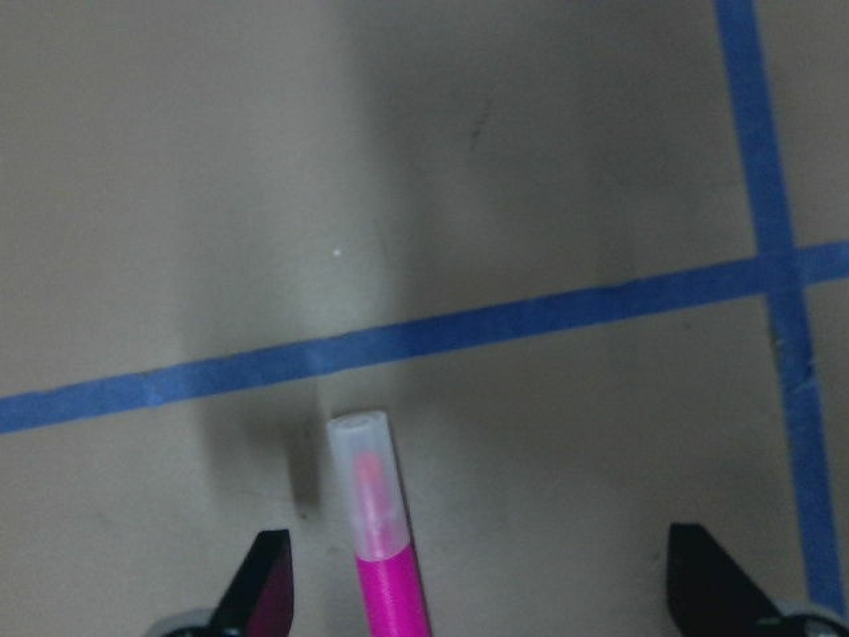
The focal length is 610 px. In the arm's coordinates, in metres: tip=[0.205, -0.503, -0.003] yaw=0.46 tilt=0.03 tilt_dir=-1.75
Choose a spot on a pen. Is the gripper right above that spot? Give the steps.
Pen: at (382, 530)
Going straight down, the gripper lands at: (473, 524)
Offset right in the picture ≈ -0.024 m
Offset up in the picture ≈ 0.001 m
Picture right, in the arm's axes = (cos(yaw), sin(yaw)) = (cos(0.46), sin(0.46)) = (0.896, 0.444)
Picture up, in the arm's axes = (-sin(yaw), cos(yaw)) = (-0.444, 0.896)
Move = offset right * picture right + offset up * picture up = -0.024 * (0.896, 0.444) + 0.001 * (-0.444, 0.896) = (-0.022, -0.010) m
New position = tip + move = (0.205, -0.503) + (-0.022, -0.010) = (0.183, -0.513) m
Length of the move = sqrt((-0.022)^2 + (-0.010)^2) = 0.024 m
Lined up (within 0.02 m)? 0.024 >= 0.02, so no
